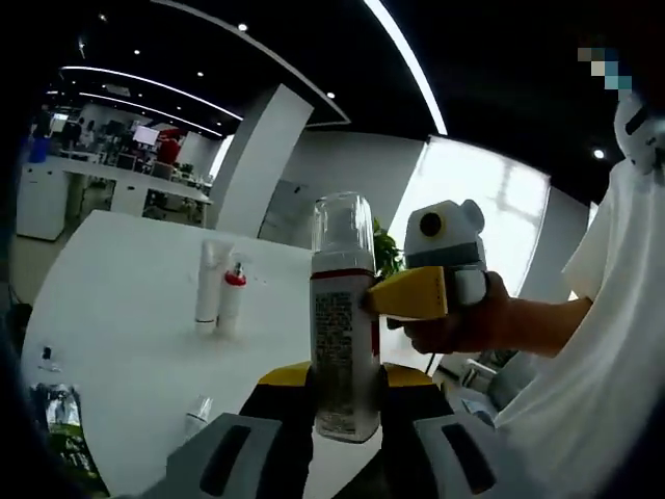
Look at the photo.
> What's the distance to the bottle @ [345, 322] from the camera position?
approximately 0.09 metres
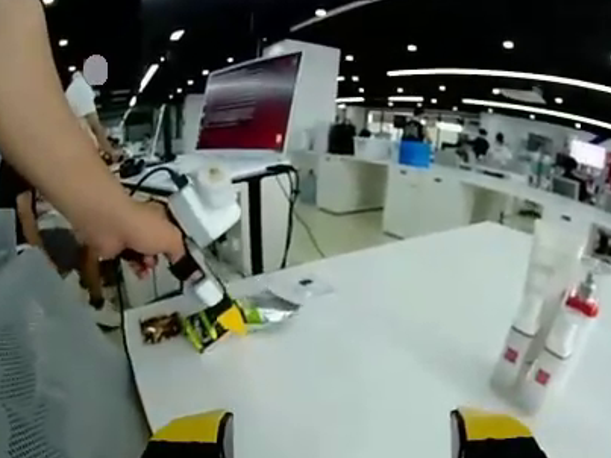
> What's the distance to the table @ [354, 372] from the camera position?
approximately 0.33 metres
